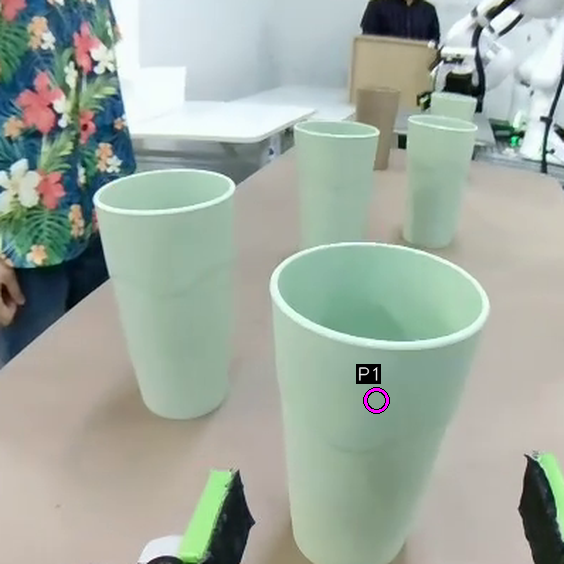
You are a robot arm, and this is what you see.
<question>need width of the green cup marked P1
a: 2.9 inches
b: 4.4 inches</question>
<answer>a</answer>
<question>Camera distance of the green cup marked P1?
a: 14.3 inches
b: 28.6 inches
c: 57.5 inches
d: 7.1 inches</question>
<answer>d</answer>
